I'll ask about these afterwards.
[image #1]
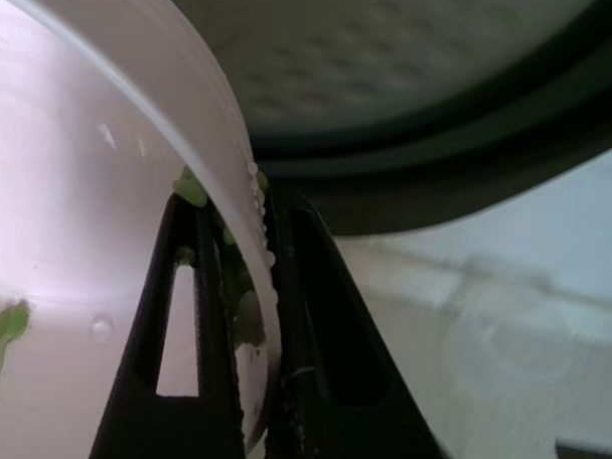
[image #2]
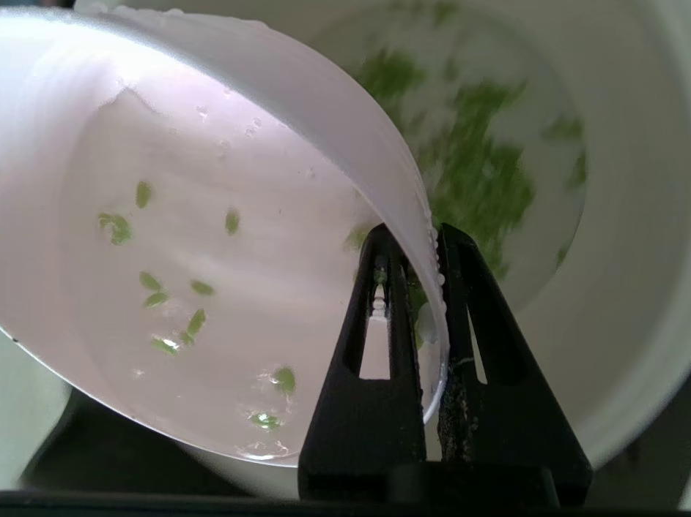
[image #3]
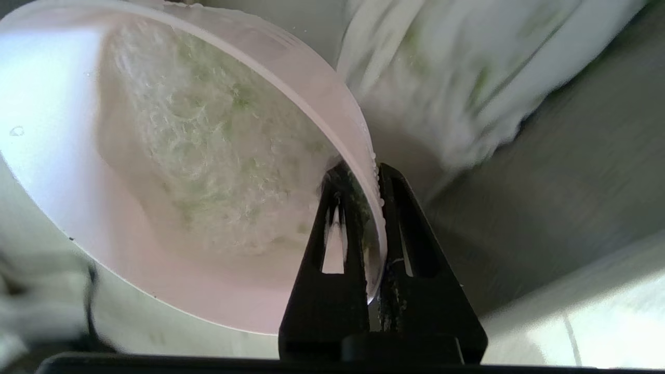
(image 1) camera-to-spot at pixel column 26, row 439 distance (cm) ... 17.7
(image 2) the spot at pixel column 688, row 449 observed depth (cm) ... 30.3
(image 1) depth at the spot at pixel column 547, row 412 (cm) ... 56.2
